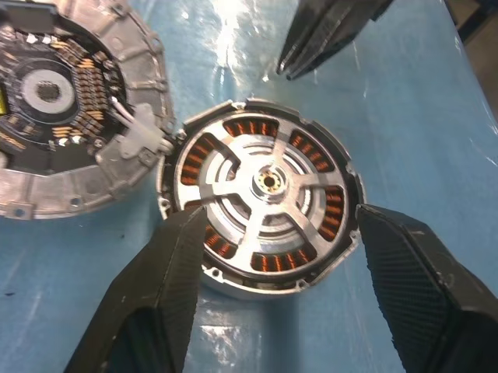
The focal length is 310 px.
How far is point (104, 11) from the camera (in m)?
0.115
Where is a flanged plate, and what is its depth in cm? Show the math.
Location: (275, 182)
Edges: (205, 112), (319, 278)
Size in the image = √((319 − 205)² + (278 − 112)²) = 201 px
Real size ≈ 9.0 cm
Depth = focal length × real size ÷ size in the image = 310 × 9.0 ÷ 201 = 13.9 cm
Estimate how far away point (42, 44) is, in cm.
11.2
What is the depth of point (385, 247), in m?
0.084
